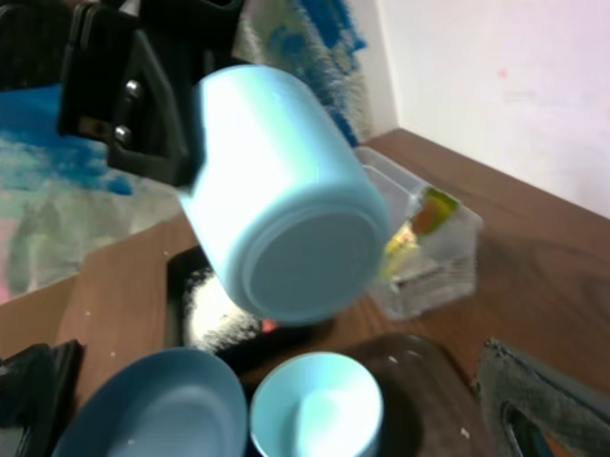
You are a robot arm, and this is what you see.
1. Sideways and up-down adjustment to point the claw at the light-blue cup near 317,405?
Right by 5.0 cm, down by 26.9 cm.
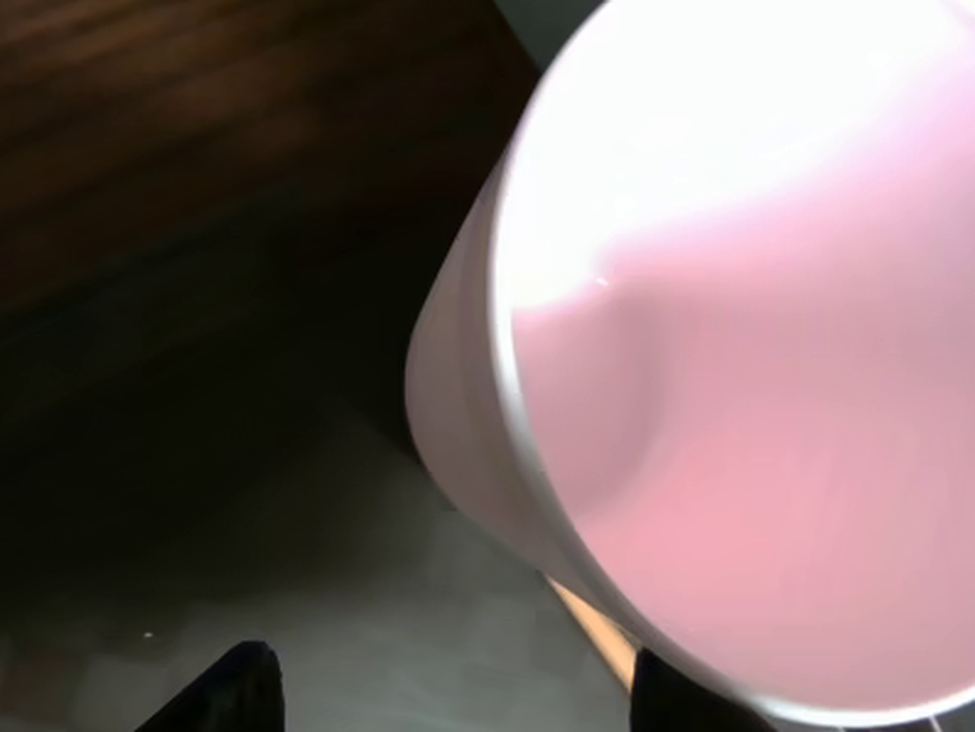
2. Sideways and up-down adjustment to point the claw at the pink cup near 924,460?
Right by 5.7 cm, up by 2.4 cm.
